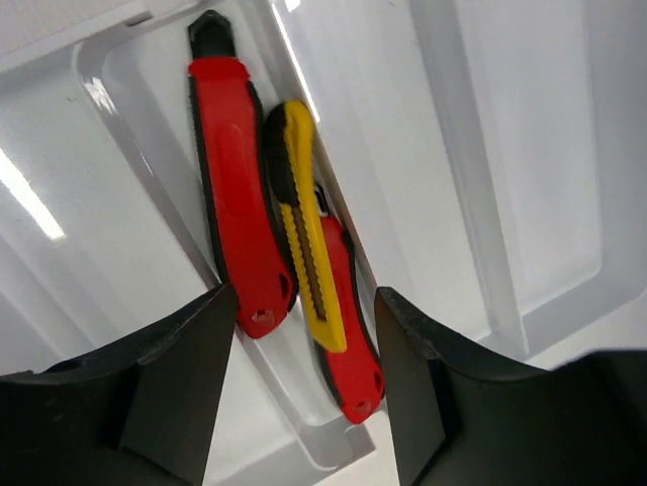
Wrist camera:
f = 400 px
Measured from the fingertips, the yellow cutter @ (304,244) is 2in away.
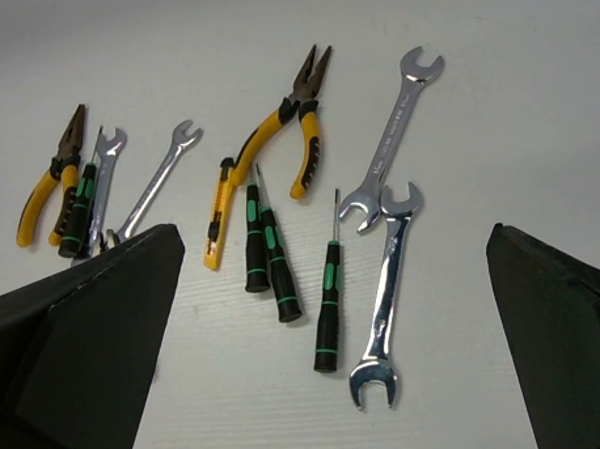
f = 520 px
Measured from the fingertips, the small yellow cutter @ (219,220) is 12in away.
